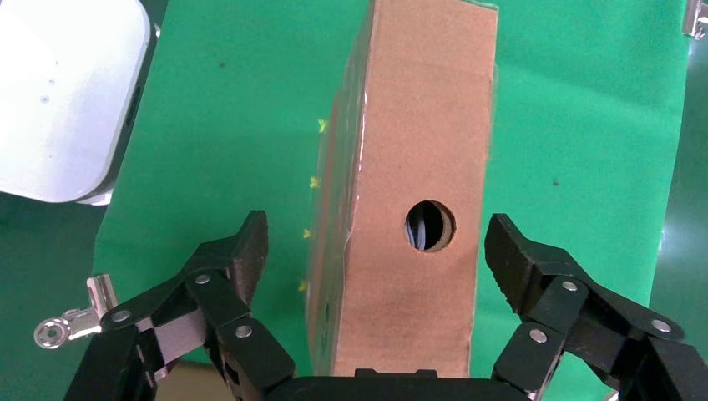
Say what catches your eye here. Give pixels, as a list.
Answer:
- box (417, 193)

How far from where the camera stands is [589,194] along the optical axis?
40.1 centimetres

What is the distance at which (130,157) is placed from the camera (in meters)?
0.35

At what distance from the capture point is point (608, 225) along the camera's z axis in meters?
0.40

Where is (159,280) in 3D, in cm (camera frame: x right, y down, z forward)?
(-18.9, 7.2, 34.6)

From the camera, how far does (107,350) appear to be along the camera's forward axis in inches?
3.12

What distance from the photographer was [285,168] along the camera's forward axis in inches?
14.44

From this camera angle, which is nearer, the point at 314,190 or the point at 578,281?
the point at 578,281

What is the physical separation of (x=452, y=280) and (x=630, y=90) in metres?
0.43

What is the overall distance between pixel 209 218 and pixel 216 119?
0.10 metres

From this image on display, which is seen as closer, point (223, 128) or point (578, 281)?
point (578, 281)

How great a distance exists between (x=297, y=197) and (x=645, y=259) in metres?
0.39

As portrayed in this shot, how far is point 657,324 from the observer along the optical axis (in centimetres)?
9.1

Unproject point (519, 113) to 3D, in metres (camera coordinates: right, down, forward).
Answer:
(0.179, -0.100, 0.398)

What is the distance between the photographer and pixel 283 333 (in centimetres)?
35.8

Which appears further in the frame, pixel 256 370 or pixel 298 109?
pixel 298 109

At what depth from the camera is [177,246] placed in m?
0.35
